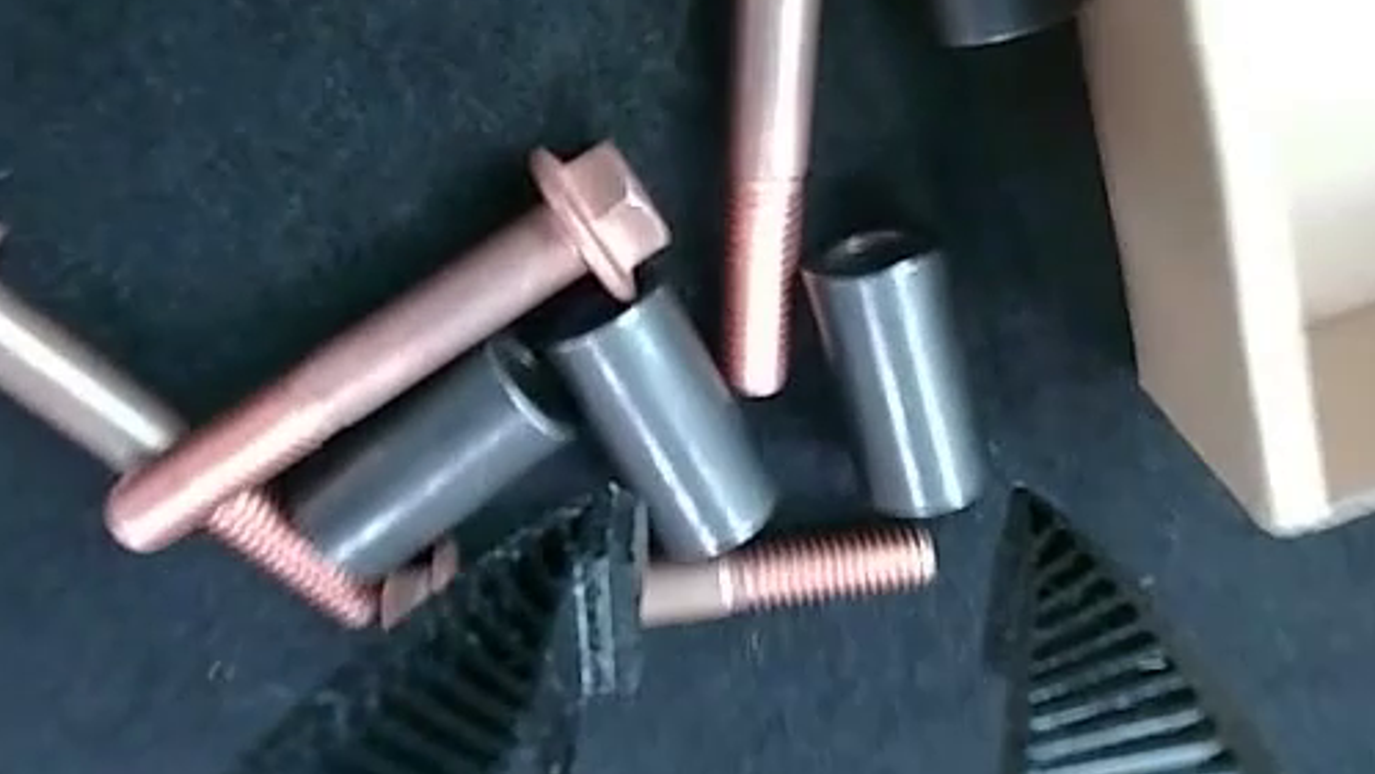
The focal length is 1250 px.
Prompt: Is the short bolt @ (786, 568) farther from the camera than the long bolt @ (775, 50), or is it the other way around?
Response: the short bolt

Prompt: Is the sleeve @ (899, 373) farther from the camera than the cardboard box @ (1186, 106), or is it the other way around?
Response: the sleeve

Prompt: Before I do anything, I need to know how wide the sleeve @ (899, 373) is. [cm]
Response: approx. 1.7cm

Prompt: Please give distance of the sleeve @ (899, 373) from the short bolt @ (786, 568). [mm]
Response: approx. 36mm

